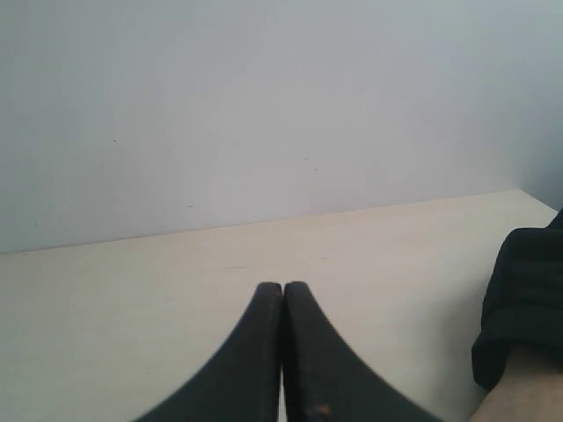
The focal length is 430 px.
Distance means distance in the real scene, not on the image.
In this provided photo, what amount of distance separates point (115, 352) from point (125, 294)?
0.113m

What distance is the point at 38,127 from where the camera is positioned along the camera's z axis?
0.648 metres

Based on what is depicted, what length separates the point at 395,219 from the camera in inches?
26.94

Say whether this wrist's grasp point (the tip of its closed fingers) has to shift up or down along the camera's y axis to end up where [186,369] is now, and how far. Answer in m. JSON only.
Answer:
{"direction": "down", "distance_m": 0.139}

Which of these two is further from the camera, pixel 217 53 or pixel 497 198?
pixel 497 198

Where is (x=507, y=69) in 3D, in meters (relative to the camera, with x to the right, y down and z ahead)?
(0.342, -0.186, 0.659)

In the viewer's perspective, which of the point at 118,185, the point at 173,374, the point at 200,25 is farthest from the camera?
the point at 118,185

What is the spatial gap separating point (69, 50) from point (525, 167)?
2.382 feet

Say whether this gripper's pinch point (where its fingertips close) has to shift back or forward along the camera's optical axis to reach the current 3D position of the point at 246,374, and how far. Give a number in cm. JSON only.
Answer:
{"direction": "back", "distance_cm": 4.7}

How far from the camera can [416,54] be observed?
2.102ft

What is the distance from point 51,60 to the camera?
0.614 m

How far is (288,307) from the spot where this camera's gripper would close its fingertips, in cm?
2.1

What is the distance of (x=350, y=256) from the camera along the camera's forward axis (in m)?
0.589

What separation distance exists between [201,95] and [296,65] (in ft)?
0.486

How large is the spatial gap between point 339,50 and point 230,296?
0.379 metres

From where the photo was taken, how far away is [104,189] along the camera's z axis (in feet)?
2.266

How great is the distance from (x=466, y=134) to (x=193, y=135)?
1.415 feet

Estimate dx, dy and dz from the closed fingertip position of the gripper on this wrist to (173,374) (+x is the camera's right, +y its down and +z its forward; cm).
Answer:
(-10.1, 14.2, 29.8)

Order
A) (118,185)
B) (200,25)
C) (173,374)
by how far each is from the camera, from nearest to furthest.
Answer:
(173,374), (200,25), (118,185)

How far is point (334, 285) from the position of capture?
52.8 centimetres

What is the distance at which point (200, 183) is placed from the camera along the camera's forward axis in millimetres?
696

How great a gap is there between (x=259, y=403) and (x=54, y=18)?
2.185 feet

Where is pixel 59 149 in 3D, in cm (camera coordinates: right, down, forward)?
(-33.4, -6.6, 66.3)

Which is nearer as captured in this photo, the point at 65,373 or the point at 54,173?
the point at 65,373

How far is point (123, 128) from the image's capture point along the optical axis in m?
0.656

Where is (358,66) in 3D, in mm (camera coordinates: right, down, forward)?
(116, -188, 642)

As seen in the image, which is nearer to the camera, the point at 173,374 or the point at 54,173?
the point at 173,374
